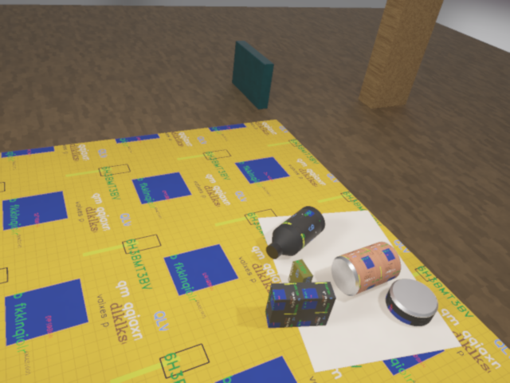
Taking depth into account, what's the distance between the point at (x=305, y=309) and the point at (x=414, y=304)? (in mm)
202
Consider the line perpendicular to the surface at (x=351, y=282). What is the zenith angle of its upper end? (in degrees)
90
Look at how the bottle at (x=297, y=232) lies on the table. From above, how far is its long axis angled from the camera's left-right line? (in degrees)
50
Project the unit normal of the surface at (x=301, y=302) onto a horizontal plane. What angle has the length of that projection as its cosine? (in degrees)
2
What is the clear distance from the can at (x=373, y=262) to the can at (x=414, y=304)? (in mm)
6
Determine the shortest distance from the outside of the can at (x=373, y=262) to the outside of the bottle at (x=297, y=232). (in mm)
64
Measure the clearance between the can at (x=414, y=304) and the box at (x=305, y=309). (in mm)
122
